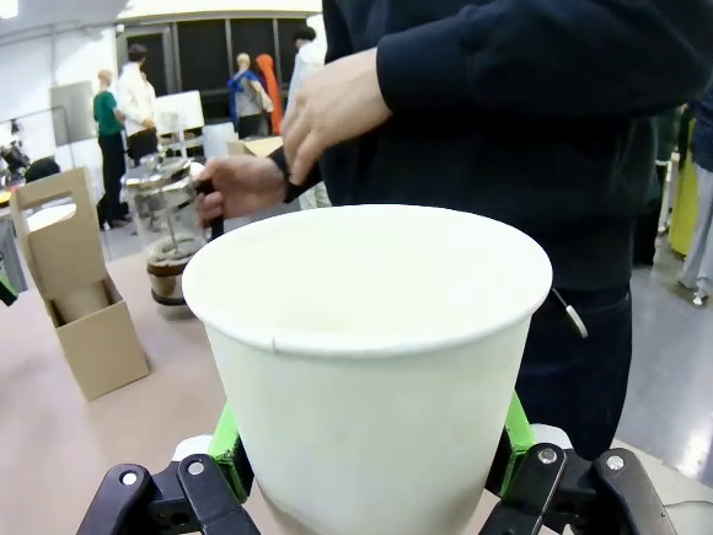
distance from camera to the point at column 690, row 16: 19.1 centimetres
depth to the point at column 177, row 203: 47.2 centimetres
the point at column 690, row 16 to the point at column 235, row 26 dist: 704.0 centimetres
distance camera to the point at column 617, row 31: 20.5 centimetres
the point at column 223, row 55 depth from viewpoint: 603.2 centimetres
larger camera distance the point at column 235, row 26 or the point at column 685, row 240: The point at column 235, row 26
